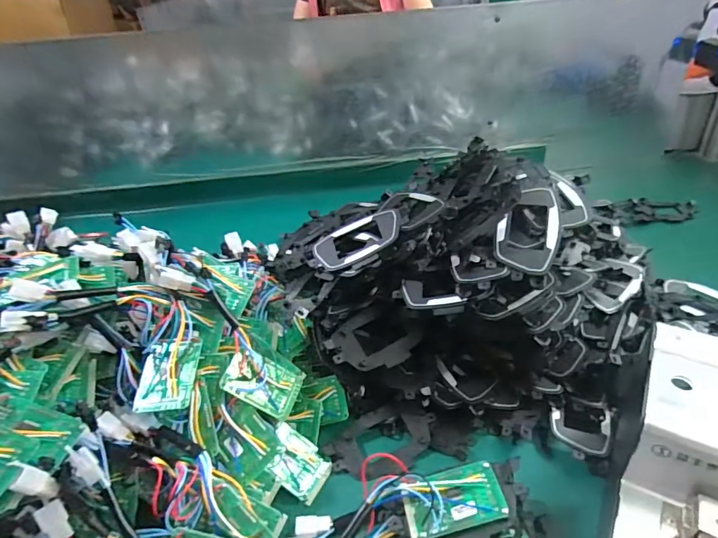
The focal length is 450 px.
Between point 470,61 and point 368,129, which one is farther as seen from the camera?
point 470,61

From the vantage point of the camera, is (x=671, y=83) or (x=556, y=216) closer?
(x=556, y=216)

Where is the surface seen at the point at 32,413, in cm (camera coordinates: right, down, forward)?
(-27.8, 12.4, 40.0)

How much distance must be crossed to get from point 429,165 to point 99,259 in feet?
1.327

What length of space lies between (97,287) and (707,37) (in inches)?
45.31

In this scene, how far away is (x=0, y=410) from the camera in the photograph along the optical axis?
0.382 meters

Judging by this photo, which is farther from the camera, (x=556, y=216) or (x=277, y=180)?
(x=277, y=180)

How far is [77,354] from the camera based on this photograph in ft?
1.482

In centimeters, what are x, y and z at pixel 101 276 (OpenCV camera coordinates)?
(-26.9, 0.8, 48.9)

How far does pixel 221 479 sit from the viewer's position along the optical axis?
394 millimetres

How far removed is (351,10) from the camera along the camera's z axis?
166.9cm

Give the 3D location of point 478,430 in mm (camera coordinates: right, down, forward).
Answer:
(127, 171, 472)

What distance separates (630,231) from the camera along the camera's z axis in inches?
30.32

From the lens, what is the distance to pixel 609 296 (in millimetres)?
517

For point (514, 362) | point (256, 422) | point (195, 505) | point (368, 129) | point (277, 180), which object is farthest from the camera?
point (368, 129)

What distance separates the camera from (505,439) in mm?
463

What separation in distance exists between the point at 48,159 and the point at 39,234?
2.381ft

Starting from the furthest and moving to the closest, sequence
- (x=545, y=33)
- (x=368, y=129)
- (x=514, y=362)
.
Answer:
(x=545, y=33), (x=368, y=129), (x=514, y=362)

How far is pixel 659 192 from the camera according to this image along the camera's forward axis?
2.942 feet

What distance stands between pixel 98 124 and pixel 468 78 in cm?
113.3

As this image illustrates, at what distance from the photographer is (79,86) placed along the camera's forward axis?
3.916 ft

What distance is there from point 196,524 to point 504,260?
35.5cm

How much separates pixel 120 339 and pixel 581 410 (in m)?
0.469
